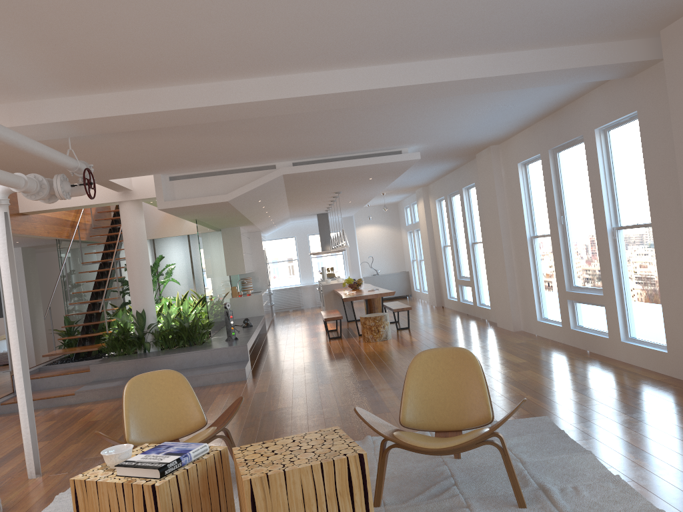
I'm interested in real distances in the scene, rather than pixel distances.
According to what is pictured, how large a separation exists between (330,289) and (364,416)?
938cm

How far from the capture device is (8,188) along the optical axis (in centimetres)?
452

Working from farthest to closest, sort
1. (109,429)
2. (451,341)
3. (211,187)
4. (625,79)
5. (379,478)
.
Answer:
(451,341) → (211,187) → (109,429) → (625,79) → (379,478)

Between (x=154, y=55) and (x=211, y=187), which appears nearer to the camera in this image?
(x=154, y=55)

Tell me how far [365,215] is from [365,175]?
8.41 metres

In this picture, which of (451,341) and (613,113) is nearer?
(613,113)

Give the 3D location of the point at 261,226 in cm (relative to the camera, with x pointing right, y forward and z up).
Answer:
(-181, 1344, 67)

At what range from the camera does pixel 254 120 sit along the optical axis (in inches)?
210

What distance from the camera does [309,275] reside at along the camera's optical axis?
1750 centimetres

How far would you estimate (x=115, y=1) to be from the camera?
295cm

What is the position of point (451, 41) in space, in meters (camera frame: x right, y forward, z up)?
(0.78, 4.17, 1.51)

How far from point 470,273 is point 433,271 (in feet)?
8.26

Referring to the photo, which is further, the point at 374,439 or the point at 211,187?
the point at 211,187

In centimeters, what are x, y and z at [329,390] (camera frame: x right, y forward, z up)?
(-13, 627, -142)

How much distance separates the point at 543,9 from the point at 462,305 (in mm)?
8261

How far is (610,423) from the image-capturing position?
4142 millimetres

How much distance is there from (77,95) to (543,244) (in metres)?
5.70

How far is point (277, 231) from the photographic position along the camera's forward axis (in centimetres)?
1745

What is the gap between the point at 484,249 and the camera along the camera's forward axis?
9787mm

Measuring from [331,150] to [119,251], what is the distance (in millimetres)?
5474

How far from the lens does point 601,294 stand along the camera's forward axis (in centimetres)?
622

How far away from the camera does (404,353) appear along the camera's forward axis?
7.94m

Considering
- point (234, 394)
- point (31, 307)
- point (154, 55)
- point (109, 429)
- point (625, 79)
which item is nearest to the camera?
point (154, 55)
